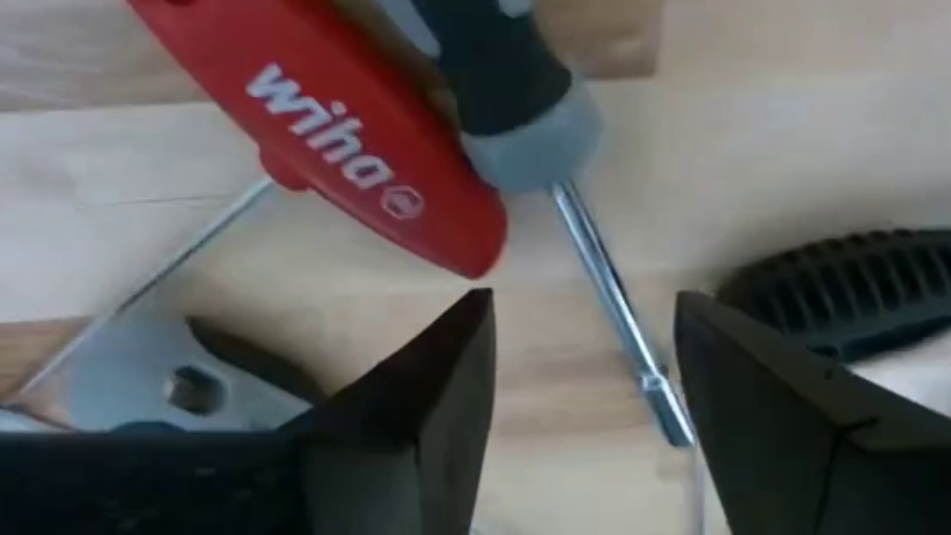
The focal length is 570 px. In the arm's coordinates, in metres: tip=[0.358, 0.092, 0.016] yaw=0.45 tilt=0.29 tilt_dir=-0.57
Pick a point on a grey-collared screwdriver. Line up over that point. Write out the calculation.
Grey-collared screwdriver: pixel (491, 59)
Spot straight below the gripper: (572, 259)
Error right in the image ≈ -0.017 m
Error up in the image ≈ 0.050 m
Image right, in the arm's axes = (cos(yaw), sin(yaw)) = (cos(0.45), sin(0.45)) = (0.900, 0.435)
Image up, in the arm's axes = (-sin(yaw), cos(yaw)) = (-0.435, 0.900)
Move = error right × image right + error up × image up = -0.017 × (0.900, 0.435) + 0.050 × (-0.435, 0.900) = (-0.037, 0.038) m
New position = tip + move = (0.358, 0.092) + (-0.037, 0.038) = (0.321, 0.130) m
Distance to move = √((-0.037)² + 0.038²) = 0.053 m
Already lined up (within 0.02 m)? 0.053 ≥ 0.02, so no
